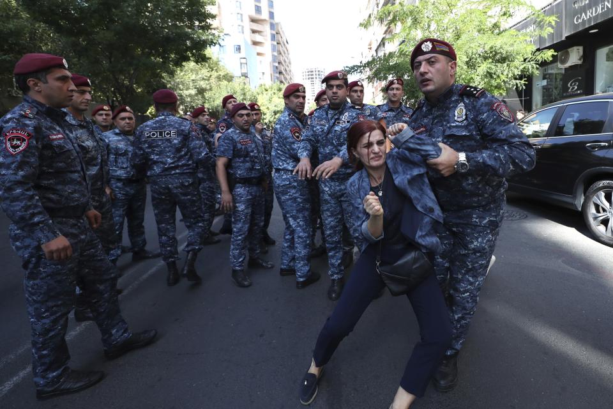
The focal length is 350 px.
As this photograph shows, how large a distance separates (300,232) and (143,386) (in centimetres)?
196

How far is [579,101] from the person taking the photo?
471cm

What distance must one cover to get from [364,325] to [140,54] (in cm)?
1275

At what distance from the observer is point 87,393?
7.57 feet

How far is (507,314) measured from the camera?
9.73 feet

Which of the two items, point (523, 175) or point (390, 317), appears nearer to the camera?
point (390, 317)

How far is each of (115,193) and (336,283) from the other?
3277mm

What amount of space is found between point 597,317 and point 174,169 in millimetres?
4218

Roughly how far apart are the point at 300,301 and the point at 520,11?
11649mm

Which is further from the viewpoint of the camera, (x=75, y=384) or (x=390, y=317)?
(x=390, y=317)

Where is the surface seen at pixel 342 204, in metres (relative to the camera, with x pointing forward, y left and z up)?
(3.38, -0.35, 0.00)

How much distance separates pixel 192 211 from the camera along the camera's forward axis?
411 centimetres

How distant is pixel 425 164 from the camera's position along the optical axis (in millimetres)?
1831

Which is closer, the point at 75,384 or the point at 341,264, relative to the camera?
the point at 75,384

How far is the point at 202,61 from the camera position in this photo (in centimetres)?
1321

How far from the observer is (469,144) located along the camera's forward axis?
6.46ft

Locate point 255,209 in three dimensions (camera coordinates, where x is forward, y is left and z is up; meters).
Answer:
(4.20, 0.61, -0.06)

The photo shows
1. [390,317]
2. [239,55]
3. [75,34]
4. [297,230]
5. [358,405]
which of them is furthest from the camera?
[239,55]

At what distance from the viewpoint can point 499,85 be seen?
9250 mm

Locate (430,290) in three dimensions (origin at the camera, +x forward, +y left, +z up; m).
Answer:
(1.84, -0.65, -0.45)

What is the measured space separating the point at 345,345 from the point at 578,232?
4.03m

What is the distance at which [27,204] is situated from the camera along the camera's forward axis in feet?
6.48

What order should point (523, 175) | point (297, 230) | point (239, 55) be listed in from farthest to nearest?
point (239, 55) > point (523, 175) > point (297, 230)
